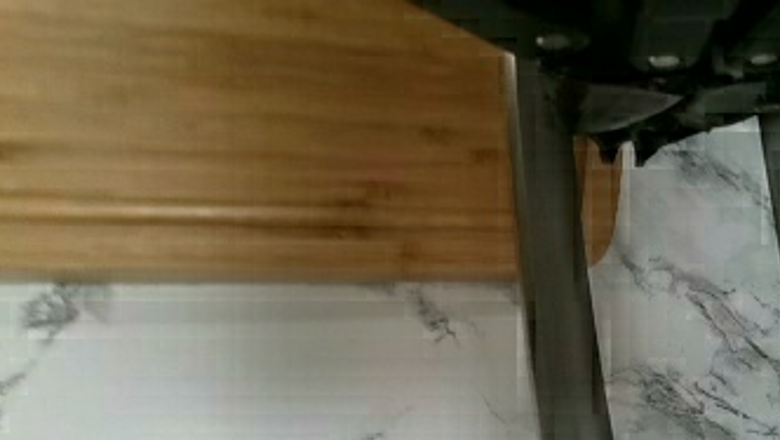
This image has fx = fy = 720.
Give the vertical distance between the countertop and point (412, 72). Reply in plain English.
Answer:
Relative to the countertop, the height of point (412, 72) is 2.0 cm.
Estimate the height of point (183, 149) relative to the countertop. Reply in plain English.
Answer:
Point (183, 149) is 2.0 cm above the countertop.
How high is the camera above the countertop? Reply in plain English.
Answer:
The lens's height over the countertop is 26.9 cm.
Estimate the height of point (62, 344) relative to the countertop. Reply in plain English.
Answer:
Relative to the countertop, the height of point (62, 344) is 0.0 cm.
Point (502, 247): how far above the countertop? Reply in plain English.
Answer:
Point (502, 247) is 1.8 cm above the countertop.
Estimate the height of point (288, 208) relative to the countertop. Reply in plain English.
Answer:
Point (288, 208) is 1.9 cm above the countertop.
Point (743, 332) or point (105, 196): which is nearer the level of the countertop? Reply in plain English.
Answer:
Of point (743, 332) and point (105, 196), point (743, 332) is lower.
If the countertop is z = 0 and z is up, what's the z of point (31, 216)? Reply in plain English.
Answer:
Relative to the countertop, the height of point (31, 216) is 2.0 cm.
